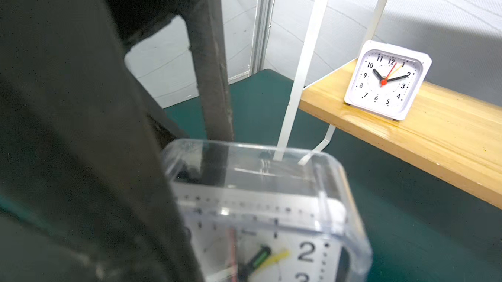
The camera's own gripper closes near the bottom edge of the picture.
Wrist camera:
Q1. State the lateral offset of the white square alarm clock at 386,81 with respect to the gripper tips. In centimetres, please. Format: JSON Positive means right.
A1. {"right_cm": 14.5}

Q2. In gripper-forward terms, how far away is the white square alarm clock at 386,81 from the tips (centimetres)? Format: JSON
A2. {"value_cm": 17.6}

